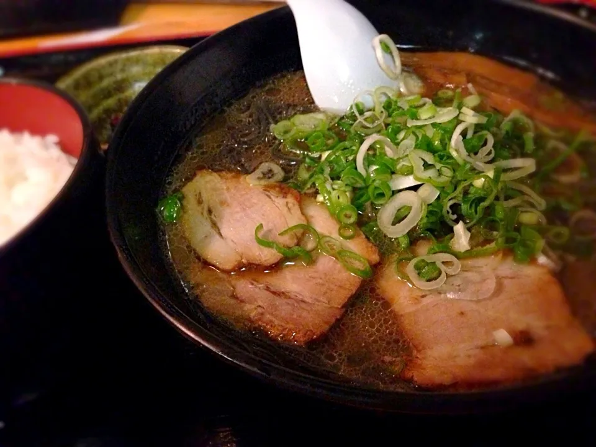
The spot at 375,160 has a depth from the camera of 28 cm.
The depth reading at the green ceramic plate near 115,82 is 37 cm.
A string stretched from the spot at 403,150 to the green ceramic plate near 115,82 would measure 16 cm.
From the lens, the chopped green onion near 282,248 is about 27 cm away.
